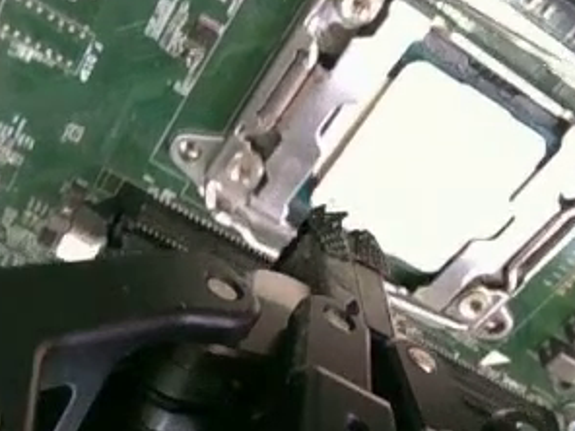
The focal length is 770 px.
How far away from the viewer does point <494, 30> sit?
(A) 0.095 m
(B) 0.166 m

(B) 0.166 m

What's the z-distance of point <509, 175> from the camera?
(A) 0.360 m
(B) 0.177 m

(B) 0.177 m

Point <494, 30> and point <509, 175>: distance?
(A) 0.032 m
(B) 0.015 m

(A) 0.032 m

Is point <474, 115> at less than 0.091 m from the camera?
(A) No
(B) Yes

(A) No

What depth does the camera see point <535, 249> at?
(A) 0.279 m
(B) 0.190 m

(B) 0.190 m

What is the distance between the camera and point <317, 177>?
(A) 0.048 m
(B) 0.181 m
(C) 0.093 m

(B) 0.181 m

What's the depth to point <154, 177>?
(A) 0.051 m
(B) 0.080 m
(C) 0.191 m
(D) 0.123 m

(C) 0.191 m

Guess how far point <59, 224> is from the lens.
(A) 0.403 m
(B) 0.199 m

(B) 0.199 m

